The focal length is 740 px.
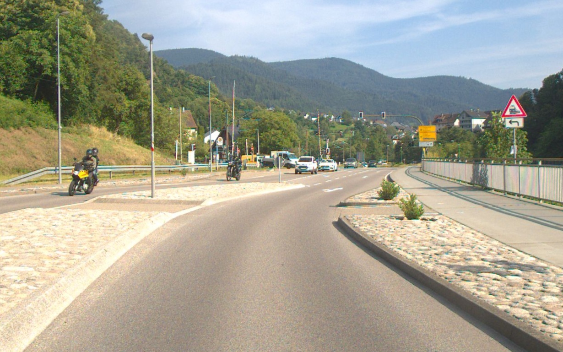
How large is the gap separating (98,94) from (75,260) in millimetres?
67344

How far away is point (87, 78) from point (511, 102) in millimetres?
53810

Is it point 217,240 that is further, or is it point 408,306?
point 217,240

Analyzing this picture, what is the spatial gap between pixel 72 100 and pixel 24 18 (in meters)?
8.46

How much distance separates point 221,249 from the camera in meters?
12.7

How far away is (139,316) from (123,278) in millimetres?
2446

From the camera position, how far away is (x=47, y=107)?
73595 millimetres

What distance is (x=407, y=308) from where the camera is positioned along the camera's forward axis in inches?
292

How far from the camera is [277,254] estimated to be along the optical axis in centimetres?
1216

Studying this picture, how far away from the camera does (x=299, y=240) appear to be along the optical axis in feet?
47.5

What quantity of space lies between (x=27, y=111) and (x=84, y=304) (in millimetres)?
66794

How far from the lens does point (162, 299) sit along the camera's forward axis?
25.8 feet

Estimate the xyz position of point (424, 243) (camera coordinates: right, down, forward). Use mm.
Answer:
(2365, 1065, 12284)

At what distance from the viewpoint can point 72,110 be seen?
70.5 m

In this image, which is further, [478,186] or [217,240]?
[478,186]

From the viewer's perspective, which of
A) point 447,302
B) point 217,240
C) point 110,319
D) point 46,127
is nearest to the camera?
point 110,319

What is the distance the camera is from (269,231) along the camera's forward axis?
1665cm

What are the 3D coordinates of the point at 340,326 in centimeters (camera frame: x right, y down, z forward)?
(52, 127, 658)

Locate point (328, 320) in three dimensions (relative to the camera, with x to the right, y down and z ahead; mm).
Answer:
(429, 1262, 6840)

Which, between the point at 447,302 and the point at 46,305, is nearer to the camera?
the point at 46,305

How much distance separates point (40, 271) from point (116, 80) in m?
70.7

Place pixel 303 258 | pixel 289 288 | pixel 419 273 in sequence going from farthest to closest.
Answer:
pixel 303 258 > pixel 419 273 > pixel 289 288

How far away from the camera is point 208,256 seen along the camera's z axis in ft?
38.2
